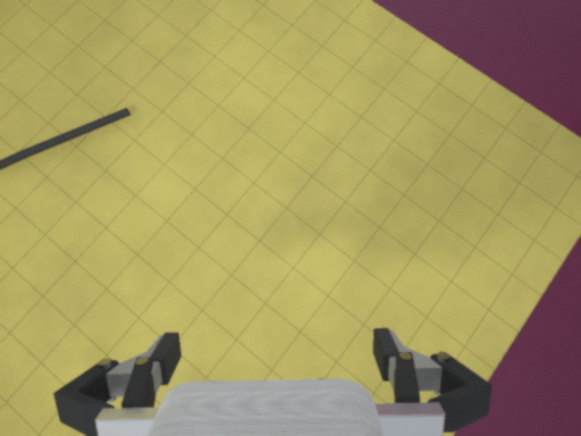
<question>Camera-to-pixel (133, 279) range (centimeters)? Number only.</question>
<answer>24</answer>
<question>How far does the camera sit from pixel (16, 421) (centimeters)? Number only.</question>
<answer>22</answer>
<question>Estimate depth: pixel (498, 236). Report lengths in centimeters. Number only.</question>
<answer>25</answer>
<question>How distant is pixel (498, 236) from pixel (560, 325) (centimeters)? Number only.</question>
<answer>114</answer>
